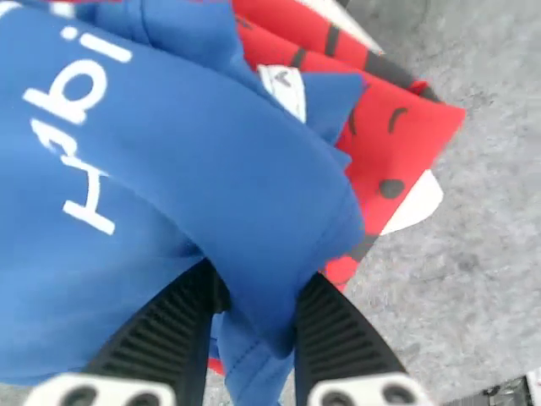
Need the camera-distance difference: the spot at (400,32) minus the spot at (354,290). -45mm
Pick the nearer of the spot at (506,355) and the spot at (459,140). the spot at (459,140)
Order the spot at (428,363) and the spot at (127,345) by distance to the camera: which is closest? the spot at (127,345)
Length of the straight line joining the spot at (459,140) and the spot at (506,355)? 158mm
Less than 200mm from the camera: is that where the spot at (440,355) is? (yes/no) no
